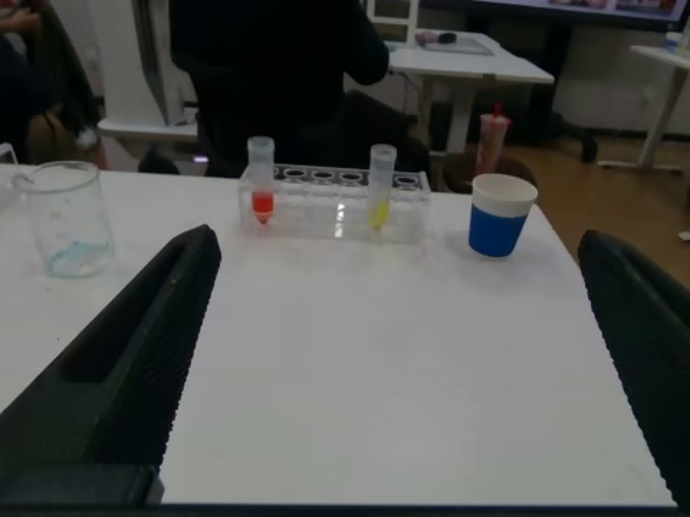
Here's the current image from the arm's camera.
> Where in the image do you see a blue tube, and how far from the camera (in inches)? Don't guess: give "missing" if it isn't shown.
missing
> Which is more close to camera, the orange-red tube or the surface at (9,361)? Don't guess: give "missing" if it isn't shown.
the surface at (9,361)
